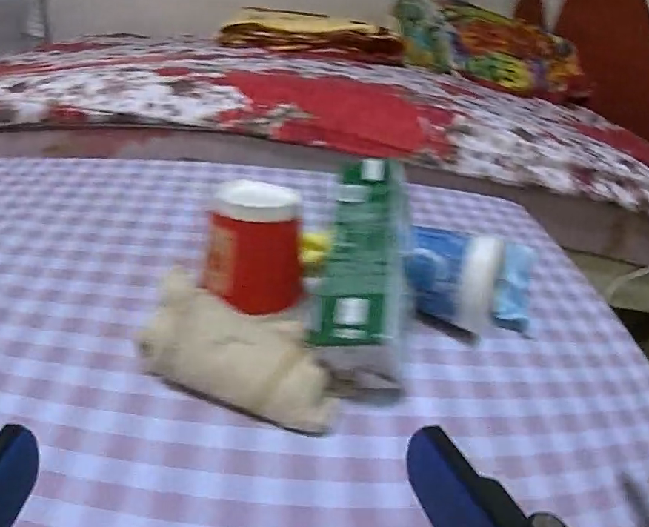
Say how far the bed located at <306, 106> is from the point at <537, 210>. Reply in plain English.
The actual distance between the bed located at <306, 106> and the point at <537, 210> is close to 370 mm.
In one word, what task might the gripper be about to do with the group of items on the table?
Sorting
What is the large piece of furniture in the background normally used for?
Sleeping or resting
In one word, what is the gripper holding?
Nothing
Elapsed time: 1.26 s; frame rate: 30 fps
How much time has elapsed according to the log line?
The elapsed time is 1.26 s.
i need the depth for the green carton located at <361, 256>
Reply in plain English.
Measured from the camera, the green carton located at <361, 256> is 237 mm away.
